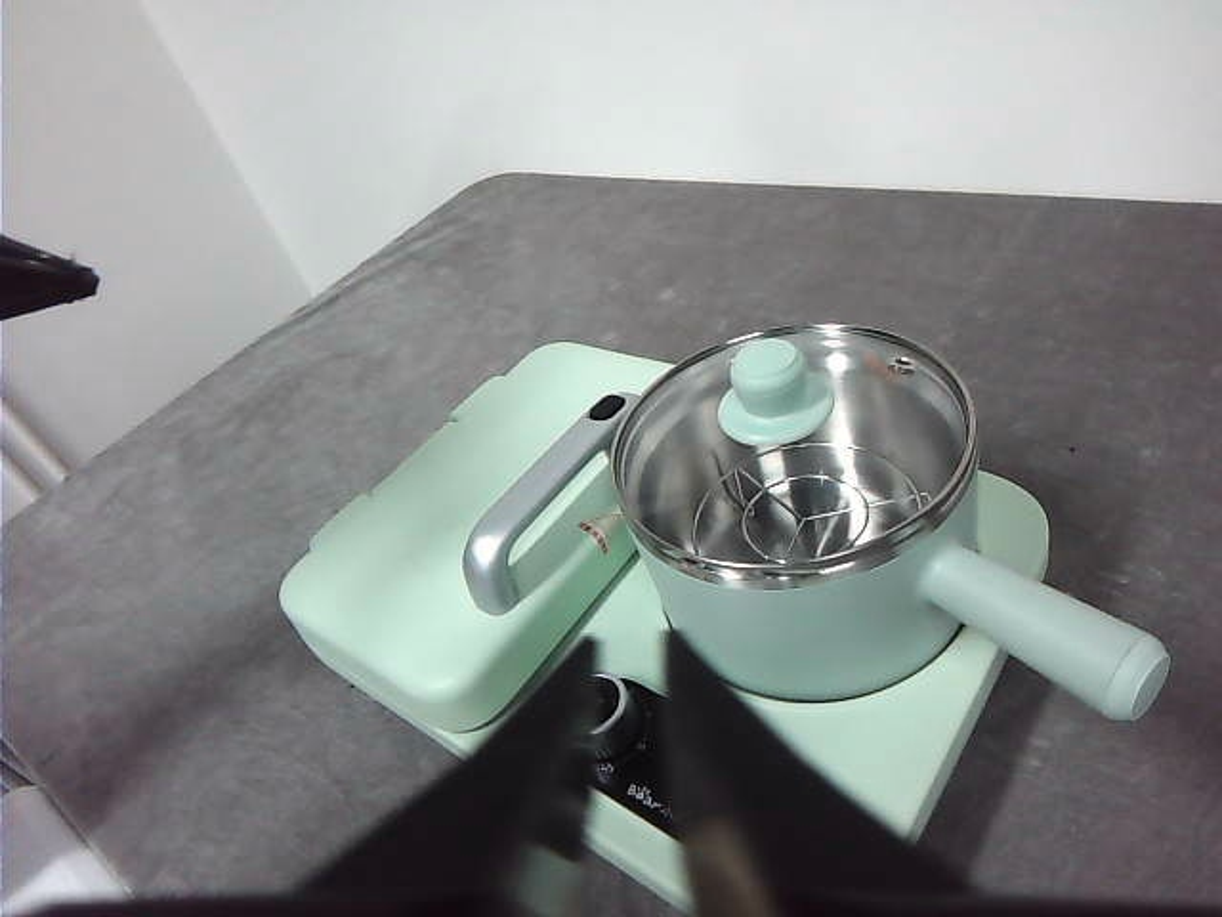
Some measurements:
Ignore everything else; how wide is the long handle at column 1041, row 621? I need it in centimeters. 3 centimeters.
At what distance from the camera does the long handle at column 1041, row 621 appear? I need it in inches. 12 inches.
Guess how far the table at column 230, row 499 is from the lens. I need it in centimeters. 72 centimeters.
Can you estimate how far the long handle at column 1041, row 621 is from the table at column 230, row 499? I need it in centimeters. 64 centimeters.
